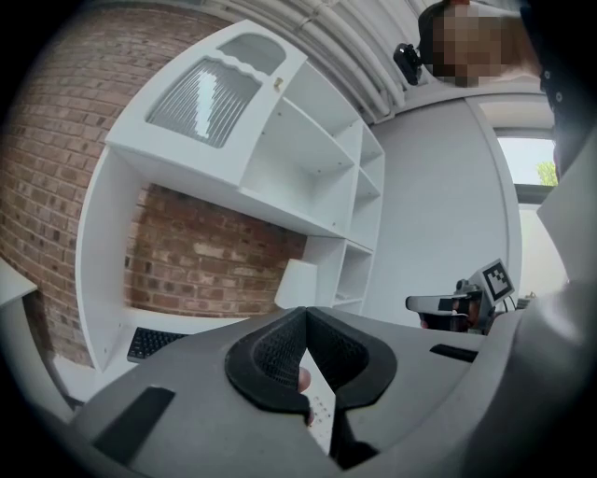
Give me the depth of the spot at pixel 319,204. The distance from the camera to the spot at pixel 319,204 is 664 millimeters.
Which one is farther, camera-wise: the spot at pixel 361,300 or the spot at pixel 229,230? Given the spot at pixel 361,300 and the spot at pixel 229,230, the farther one from the lens is the spot at pixel 361,300.
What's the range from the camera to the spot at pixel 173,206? The spot at pixel 173,206 sits 409 millimeters from the camera.
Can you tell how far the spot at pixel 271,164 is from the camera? The camera depth at the spot at pixel 271,164 is 565 millimeters.
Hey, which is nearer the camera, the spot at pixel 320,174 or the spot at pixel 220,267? Comparing the spot at pixel 320,174 with the spot at pixel 220,267, the nearer to the camera is the spot at pixel 220,267.
